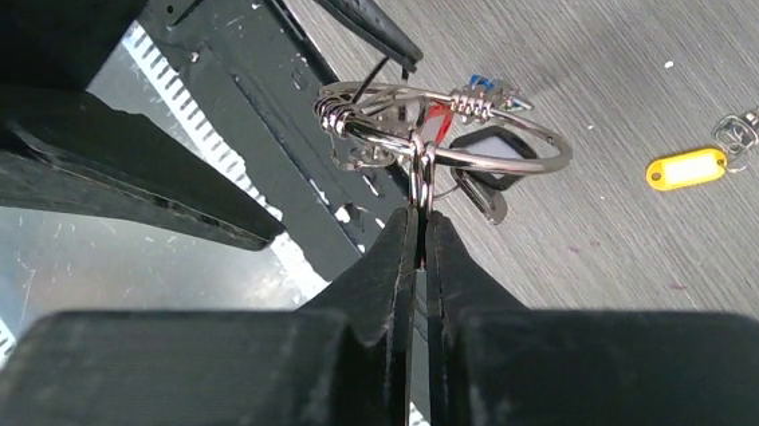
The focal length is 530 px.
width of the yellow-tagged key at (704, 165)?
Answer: Just about 2.2 cm.
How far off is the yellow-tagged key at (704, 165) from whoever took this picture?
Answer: About 33.2 cm.
